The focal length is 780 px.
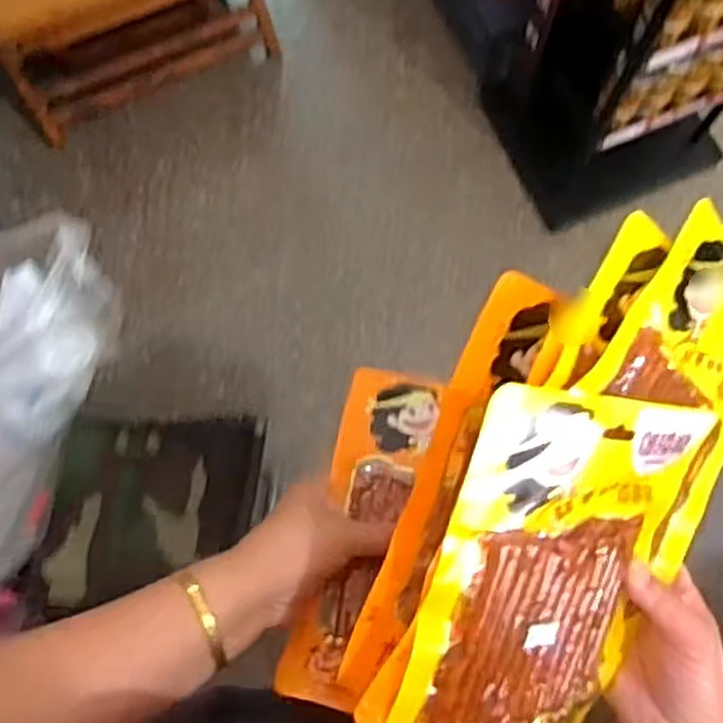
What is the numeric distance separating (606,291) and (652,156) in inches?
48.53

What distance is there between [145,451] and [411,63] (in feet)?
3.115

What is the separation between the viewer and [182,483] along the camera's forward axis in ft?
3.709

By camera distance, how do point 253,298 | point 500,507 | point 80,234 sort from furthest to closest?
point 253,298
point 80,234
point 500,507

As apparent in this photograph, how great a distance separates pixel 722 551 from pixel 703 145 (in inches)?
30.13

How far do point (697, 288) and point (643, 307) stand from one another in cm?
4.1

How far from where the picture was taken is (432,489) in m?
0.392

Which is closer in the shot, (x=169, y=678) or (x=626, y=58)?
(x=169, y=678)

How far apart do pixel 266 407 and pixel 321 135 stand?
57.2 centimetres

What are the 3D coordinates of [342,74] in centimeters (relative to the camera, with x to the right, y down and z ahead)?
(-3.9, -58.6, 156.5)

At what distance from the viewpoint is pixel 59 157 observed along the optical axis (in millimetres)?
1502

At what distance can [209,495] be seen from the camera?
3.739 ft

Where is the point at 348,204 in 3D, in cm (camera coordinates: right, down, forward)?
(-2.6, -30.6, 150.0)

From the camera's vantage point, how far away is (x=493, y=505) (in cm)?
35.2

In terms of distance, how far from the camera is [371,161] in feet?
5.134

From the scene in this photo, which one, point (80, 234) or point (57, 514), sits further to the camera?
point (57, 514)

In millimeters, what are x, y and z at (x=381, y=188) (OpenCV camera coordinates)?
(40, -343, 1530)

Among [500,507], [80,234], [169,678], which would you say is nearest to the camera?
[500,507]

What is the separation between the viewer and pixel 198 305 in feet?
4.741

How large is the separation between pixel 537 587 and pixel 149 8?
4.050ft

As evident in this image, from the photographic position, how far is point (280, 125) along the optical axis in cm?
156.6

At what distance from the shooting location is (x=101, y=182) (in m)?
1.498

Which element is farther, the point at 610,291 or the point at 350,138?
the point at 350,138
